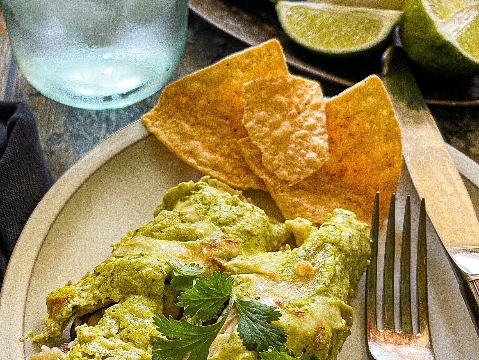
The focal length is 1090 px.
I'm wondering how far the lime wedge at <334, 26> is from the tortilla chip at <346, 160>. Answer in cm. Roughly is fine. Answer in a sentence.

A string stretched from the tortilla chip at <346, 160> to the lime wedge at <334, 26> would measure 8 cm.

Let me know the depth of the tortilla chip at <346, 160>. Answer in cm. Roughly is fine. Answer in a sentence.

The tortilla chip at <346, 160> has a depth from the camera of 45 cm.

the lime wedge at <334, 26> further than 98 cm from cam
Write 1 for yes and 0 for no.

0

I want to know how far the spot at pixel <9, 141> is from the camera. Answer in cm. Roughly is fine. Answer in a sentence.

In camera coordinates, the spot at pixel <9, 141> has a depth of 46 cm.

